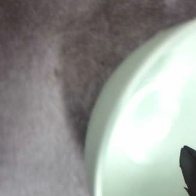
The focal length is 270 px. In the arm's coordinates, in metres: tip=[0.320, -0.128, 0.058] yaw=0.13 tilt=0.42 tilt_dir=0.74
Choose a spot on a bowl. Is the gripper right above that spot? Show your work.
Bowl: pixel (184, 125)
Spot straight below the gripper: (83, 155)
Error right in the picture ≈ 0.083 m
Error up in the picture ≈ -0.001 m
Picture right, in the arm's axes = (cos(yaw), sin(yaw)) = (cos(0.13), sin(0.13)) = (0.992, 0.130)
Picture up, in the arm's axes = (-sin(yaw), cos(yaw)) = (-0.130, 0.992)
Move = error right × picture right + error up × picture up = 0.083 × (0.992, 0.130) + (-0.001) × (-0.130, 0.992) = (0.082, 0.010) m
Target = tip + move = (0.320, -0.128) + (0.082, 0.010) = (0.402, -0.118) m
Distance to move = √(0.082² + 0.010²) = 0.083 m
Lined up (within 0.02 m)? 0.083 ≥ 0.02, so no
